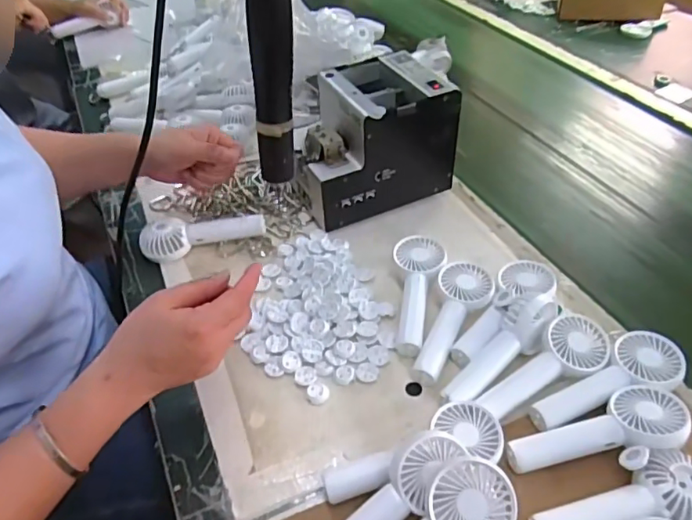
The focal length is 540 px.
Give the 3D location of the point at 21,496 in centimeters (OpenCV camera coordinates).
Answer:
(-23.5, 17.2, 39.3)

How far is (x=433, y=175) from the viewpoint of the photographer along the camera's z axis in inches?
26.69

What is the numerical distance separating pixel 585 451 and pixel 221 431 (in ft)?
0.981

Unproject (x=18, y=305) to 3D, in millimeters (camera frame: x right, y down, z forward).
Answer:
(-252, 35, 418)

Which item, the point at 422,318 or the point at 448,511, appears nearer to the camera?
the point at 448,511

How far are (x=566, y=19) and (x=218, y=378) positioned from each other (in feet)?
3.643

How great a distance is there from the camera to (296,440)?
0.459 meters

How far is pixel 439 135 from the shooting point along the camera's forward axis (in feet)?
2.090

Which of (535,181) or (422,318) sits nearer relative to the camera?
(422,318)

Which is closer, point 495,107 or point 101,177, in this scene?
point 101,177

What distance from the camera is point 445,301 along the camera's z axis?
0.545 meters

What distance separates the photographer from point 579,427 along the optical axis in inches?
17.09

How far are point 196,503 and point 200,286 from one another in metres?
0.171

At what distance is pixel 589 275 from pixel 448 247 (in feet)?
0.568

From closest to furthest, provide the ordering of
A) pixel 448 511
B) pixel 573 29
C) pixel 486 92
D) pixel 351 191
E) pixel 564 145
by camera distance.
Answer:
pixel 448 511 < pixel 351 191 < pixel 564 145 < pixel 486 92 < pixel 573 29

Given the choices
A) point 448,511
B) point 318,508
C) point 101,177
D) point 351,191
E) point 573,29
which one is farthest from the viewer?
point 573,29

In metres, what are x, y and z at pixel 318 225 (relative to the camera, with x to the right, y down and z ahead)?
(-0.033, -0.042, 0.668)

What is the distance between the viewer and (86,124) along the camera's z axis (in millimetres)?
924

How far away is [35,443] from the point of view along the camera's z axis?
0.400 metres

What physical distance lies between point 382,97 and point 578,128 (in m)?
0.384

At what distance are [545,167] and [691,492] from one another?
0.486 m

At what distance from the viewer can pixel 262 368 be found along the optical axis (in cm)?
51.2

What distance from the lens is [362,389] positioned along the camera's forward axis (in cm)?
49.7
